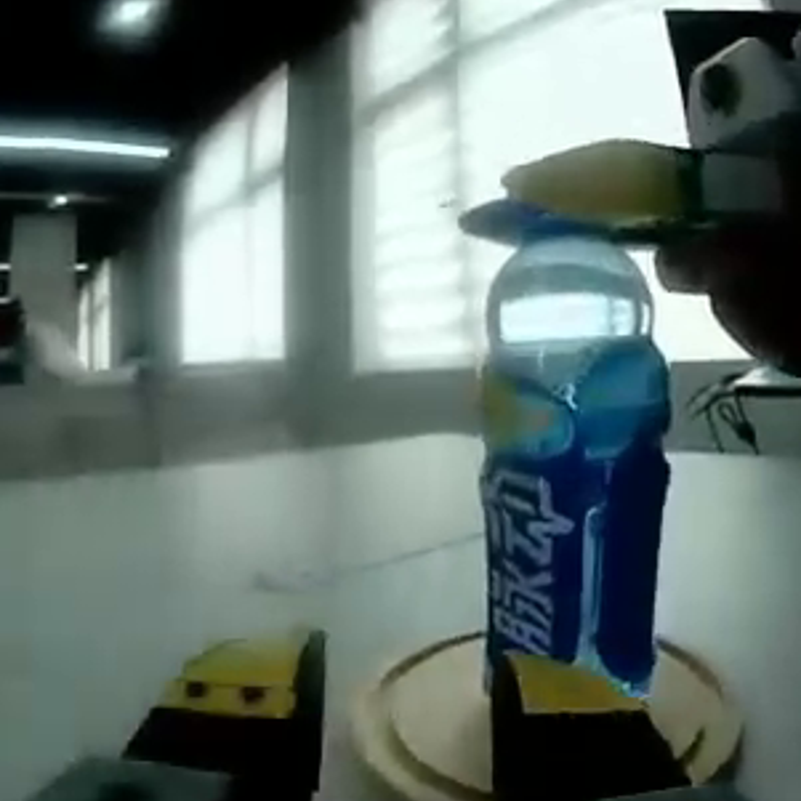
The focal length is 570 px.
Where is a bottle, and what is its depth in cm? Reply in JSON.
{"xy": [578, 373], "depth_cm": 17.2}
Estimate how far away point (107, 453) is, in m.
0.903
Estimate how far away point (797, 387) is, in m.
0.667
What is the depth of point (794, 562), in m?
0.363
